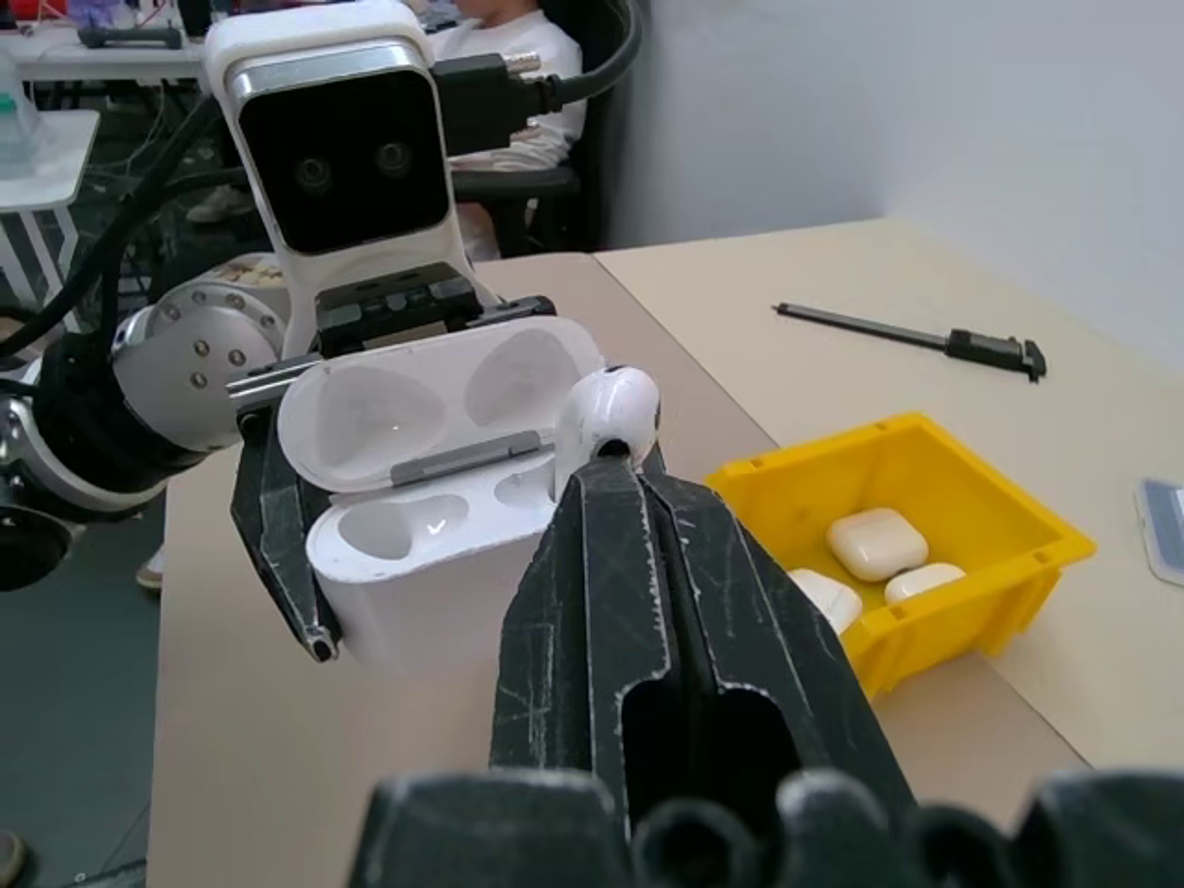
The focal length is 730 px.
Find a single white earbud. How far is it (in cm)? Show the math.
Location: (607, 417)
Endpoints: (557, 430), (657, 430)
Size in the image = 657 - 557 = 100 px
Actual size ~ 1.7 cm
Depth = focal length * actual size / size in the image = 730 * 1.7 / 100 = 12.4 cm
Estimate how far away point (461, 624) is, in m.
0.120
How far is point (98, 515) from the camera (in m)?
0.285
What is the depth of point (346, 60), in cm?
14.4
